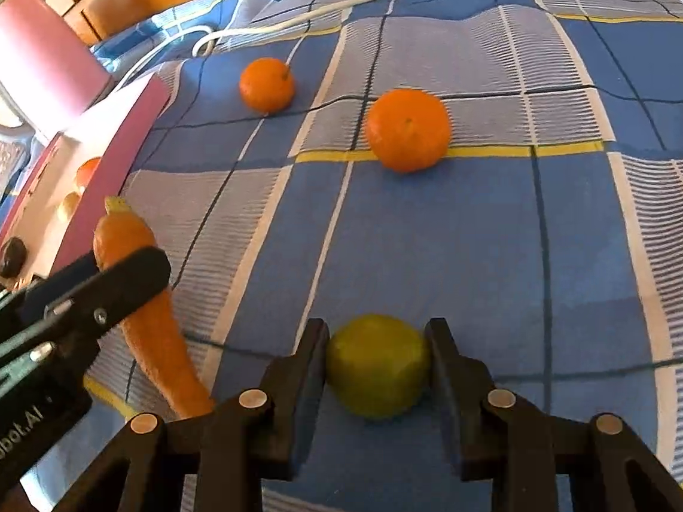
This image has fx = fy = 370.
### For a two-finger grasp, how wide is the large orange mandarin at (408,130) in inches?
1.5

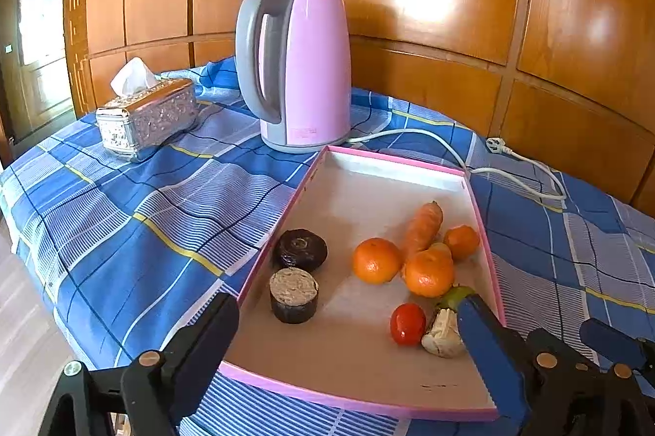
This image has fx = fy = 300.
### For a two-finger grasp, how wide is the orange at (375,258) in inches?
1.5

